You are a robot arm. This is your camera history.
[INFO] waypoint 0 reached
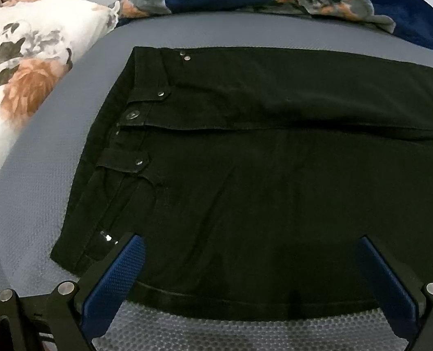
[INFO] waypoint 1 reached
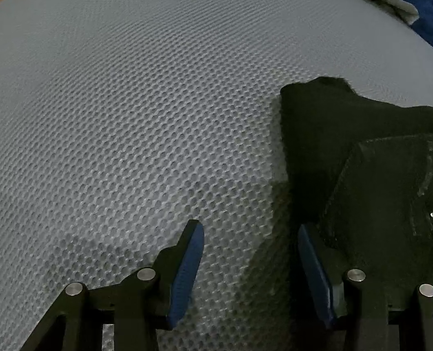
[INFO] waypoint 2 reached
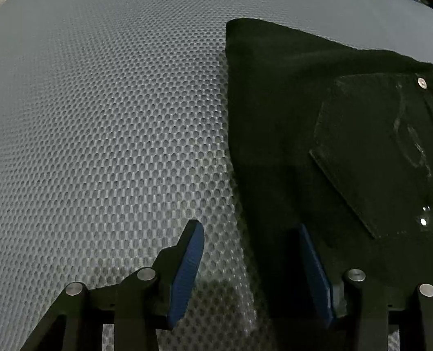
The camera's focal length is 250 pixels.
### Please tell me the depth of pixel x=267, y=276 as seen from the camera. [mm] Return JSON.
{"estimate_mm": 123}

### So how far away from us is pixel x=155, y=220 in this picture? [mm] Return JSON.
{"estimate_mm": 147}

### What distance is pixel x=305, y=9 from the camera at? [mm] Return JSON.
{"estimate_mm": 247}

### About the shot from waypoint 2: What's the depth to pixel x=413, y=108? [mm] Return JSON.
{"estimate_mm": 140}

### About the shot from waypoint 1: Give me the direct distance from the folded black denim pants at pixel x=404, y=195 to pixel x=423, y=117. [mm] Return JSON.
{"estimate_mm": 71}

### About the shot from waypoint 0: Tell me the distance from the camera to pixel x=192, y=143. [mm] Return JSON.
{"estimate_mm": 269}

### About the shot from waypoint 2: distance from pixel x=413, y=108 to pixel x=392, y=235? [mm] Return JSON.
{"estimate_mm": 100}

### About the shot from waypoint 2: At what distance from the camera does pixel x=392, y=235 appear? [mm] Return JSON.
{"estimate_mm": 116}

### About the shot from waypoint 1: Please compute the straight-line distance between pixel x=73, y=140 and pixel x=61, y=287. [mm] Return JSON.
{"estimate_mm": 97}

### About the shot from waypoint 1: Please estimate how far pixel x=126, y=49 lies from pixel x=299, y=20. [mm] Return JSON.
{"estimate_mm": 196}

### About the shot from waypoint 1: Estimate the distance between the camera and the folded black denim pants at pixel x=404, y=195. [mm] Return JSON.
{"estimate_mm": 127}

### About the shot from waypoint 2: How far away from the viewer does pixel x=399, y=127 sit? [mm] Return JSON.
{"estimate_mm": 136}

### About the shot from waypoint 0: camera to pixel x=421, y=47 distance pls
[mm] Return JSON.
{"estimate_mm": 385}

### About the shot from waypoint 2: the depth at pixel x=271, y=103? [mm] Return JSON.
{"estimate_mm": 145}

